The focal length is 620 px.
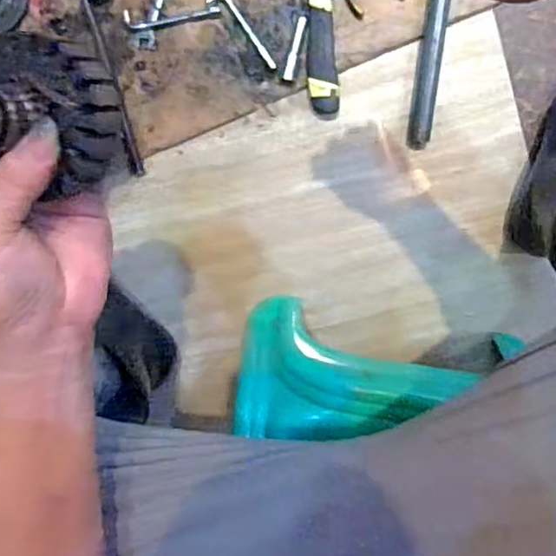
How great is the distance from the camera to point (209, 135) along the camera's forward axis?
76.1 centimetres

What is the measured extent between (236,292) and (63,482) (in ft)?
1.577

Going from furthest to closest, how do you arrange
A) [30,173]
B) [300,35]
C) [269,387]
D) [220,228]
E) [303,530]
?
[220,228] → [300,35] → [269,387] → [303,530] → [30,173]

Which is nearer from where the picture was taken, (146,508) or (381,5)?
(146,508)

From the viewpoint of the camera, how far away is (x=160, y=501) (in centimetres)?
42.8

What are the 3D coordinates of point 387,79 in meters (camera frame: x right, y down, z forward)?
(0.134, -0.244, 0.727)

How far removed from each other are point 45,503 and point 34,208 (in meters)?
0.148

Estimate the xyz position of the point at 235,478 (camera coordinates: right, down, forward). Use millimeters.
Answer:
(-27, 130, 435)

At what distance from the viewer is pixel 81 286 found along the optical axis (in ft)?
1.042

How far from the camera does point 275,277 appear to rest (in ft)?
2.611

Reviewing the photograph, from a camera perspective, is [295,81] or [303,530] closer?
[303,530]

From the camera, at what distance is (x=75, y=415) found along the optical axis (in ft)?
1.083

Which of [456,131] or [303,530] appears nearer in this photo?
[303,530]

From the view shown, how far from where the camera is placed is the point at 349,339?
80.3 cm

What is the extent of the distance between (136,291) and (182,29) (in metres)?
0.334

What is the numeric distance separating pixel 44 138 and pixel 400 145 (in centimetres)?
54.8

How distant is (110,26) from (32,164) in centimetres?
54.4

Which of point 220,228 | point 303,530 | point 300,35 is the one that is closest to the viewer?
point 303,530

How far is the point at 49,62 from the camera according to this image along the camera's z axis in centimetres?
27.7

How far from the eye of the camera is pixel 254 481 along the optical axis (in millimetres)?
434

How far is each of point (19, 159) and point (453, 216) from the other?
0.600m

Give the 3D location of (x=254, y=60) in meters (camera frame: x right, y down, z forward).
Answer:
(-0.029, -0.267, 0.730)

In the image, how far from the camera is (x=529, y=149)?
2.385 ft
